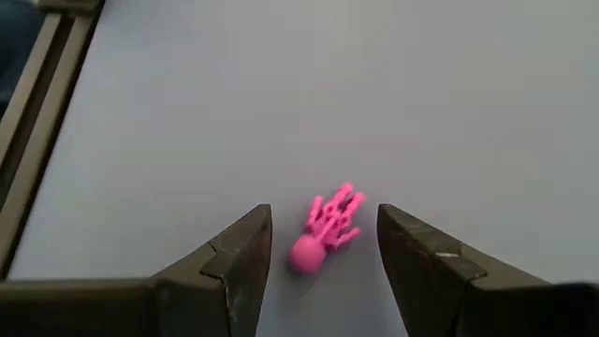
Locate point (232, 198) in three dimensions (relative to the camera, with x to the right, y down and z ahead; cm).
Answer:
(-2.6, 1.2, 12.1)

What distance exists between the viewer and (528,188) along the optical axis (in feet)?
0.43

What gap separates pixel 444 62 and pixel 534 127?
0.05 m

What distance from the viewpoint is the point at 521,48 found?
0.530 feet

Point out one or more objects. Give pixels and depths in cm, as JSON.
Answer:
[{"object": "pink skeleton trinket", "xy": [327, 229], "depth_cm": 10.6}]

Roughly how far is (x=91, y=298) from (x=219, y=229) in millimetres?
82

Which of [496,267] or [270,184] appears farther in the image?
[270,184]

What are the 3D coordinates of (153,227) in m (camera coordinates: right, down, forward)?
(-0.055, 0.022, 0.115)

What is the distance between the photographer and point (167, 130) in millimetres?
131

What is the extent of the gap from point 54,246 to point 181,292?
0.10 meters

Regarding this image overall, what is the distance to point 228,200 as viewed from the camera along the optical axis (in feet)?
0.40

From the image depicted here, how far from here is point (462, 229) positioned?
122 millimetres

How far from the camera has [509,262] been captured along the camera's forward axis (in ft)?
0.39

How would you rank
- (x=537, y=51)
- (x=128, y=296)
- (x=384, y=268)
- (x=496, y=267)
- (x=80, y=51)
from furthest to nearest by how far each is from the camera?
(x=537, y=51) → (x=80, y=51) → (x=384, y=268) → (x=496, y=267) → (x=128, y=296)

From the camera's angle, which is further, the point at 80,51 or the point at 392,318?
the point at 80,51

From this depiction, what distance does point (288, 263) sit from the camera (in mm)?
113

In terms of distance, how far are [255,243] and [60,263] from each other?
0.269ft

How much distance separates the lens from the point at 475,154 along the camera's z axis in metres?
0.14
